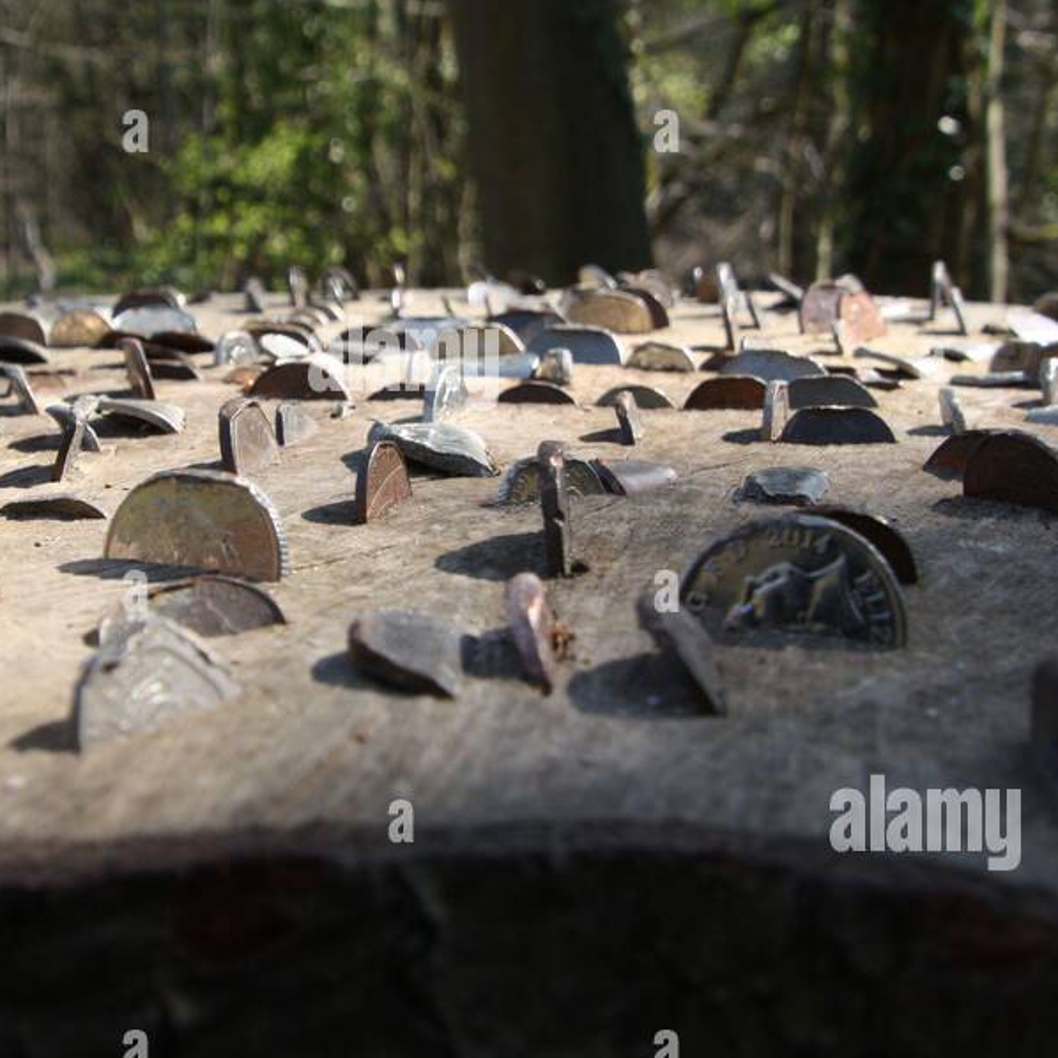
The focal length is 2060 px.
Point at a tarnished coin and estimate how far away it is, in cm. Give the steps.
Location: (795, 584)
Opposite edges: (685, 572), (903, 600)
Size in the image = √((903 - 685)² + (600 - 572)²) = 220 px
Real size ≈ 2.6 cm
Distance from the camera = focal length · real size / size in the image = 2060 · 2.6 / 220 = 24.3 cm
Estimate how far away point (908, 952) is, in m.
0.184
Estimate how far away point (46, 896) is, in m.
0.187
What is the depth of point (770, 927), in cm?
18.7
